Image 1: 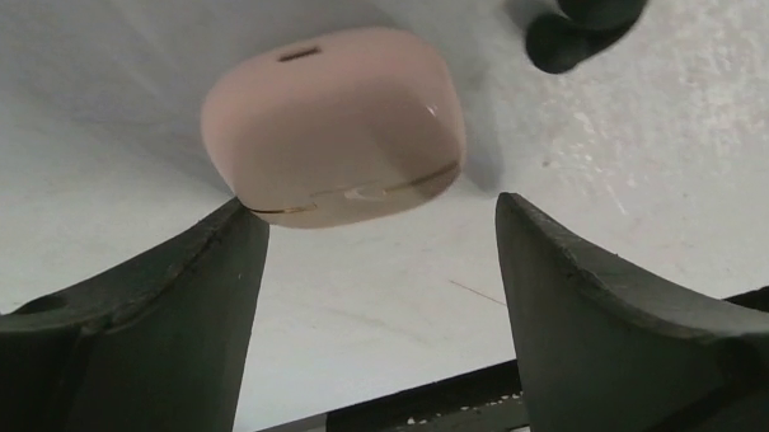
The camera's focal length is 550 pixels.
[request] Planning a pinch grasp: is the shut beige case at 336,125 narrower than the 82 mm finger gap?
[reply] yep
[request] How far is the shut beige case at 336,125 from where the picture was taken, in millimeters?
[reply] 105
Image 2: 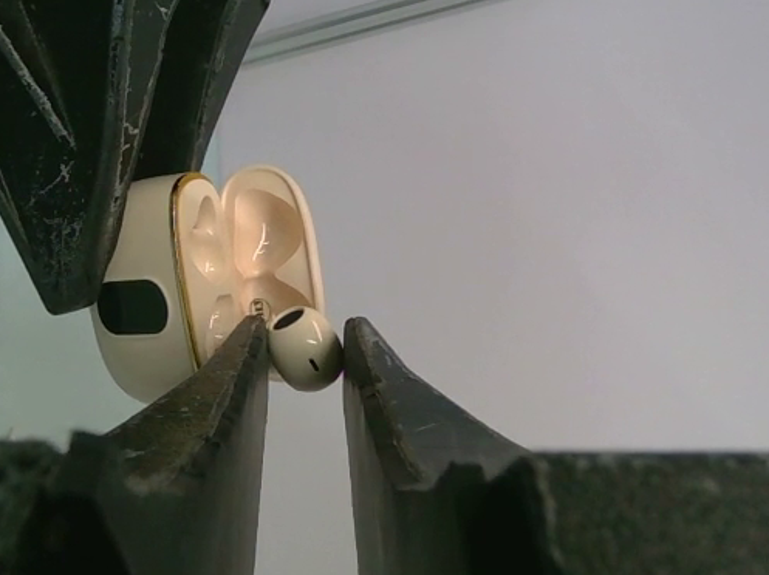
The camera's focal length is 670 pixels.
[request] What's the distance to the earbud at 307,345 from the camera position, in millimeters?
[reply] 138
